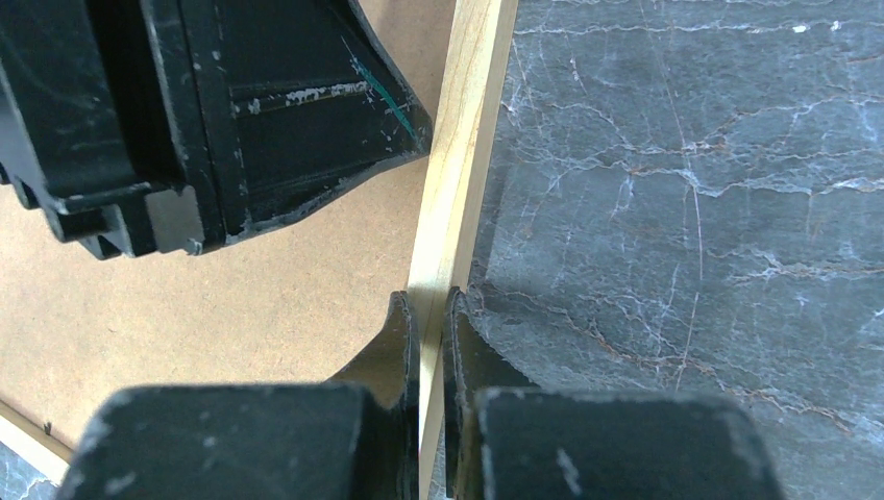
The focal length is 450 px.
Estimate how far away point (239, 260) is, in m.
0.19
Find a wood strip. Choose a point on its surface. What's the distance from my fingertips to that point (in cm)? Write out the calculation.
Where the fingertips would meet: pixel (434, 302), depth ~ 15.0 cm
Wood strip: pixel (483, 23), depth ~ 13.6 cm
Forward = object depth - fingertip depth = 13.6 - 15.0 = -1.4 cm
Right of the fingertips ~ 1.5 cm
Down from the fingertips ~ -8.6 cm
Straight-line distance = sqrt(forward**2 + right**2 + down**2) = sqrt((-1.4)**2 + 1.5**2 + (-8.6)**2) = 8.8 cm
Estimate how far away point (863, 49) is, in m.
0.11
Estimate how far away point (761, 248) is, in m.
0.12
